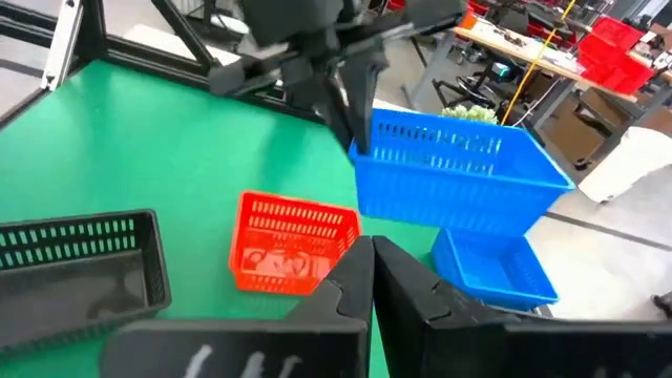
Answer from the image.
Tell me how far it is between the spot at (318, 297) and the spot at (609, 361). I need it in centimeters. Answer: 4.4 centimeters
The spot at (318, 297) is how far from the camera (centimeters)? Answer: 6.6 centimeters
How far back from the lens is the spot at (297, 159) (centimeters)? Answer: 56.8 centimeters
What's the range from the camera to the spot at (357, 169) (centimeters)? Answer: 23.9 centimeters
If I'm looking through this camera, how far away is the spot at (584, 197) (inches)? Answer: 107.9 inches
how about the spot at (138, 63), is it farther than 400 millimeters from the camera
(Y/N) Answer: Y
